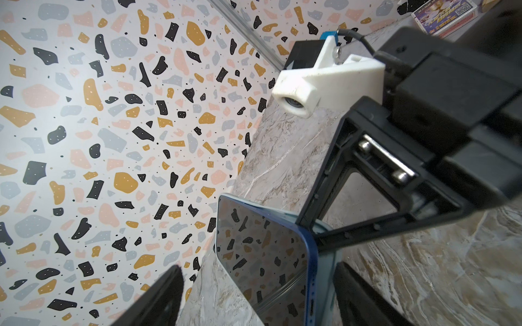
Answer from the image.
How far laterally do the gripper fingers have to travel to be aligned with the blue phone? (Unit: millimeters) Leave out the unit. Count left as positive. -8
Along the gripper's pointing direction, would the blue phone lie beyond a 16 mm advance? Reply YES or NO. YES
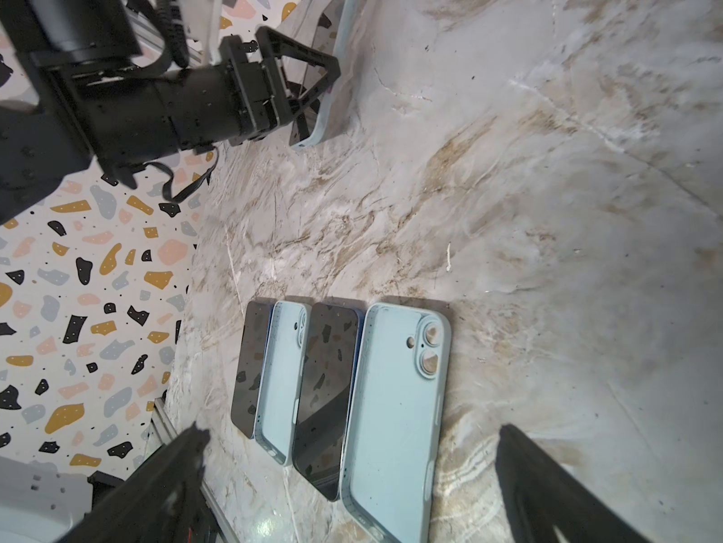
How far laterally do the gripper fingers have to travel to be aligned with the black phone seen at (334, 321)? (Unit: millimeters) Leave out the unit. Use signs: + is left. 12
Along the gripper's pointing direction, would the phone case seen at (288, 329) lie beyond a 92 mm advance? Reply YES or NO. YES
